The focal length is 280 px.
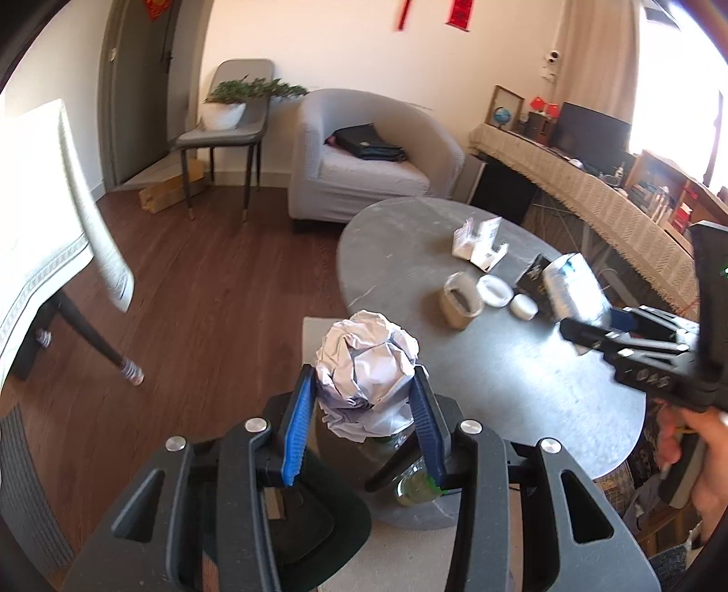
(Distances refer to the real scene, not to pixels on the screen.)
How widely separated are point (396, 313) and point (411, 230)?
166 mm

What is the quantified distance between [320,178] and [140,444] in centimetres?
108.9

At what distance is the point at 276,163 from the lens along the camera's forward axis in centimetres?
150.1

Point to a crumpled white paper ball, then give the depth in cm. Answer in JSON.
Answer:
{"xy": [366, 362], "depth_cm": 11.2}

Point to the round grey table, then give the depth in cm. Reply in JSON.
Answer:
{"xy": [523, 378], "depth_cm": 21.0}

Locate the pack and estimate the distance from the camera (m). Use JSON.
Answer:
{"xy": [575, 291], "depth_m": 0.167}

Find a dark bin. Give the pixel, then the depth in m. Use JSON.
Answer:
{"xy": [318, 528], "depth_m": 0.453}

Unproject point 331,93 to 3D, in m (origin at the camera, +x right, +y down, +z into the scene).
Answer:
(-0.153, -1.069, 1.137)

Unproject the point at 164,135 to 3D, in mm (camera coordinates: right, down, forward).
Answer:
(-1863, -1575, 1798)

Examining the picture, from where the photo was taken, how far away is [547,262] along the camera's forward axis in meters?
0.282

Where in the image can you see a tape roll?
(459, 303)

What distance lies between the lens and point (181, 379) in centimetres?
64.5

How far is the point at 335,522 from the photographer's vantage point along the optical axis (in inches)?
18.50

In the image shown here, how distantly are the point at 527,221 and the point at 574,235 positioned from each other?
425 mm

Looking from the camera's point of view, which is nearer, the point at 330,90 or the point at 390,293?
the point at 390,293

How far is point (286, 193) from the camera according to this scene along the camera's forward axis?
1.565 m

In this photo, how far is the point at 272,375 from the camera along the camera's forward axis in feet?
2.397

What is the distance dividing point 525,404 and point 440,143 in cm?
119.3

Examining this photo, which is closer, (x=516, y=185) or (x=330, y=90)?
(x=330, y=90)

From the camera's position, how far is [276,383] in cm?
71.7

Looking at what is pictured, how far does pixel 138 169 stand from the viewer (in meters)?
1.596

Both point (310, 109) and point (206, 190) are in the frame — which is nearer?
point (310, 109)
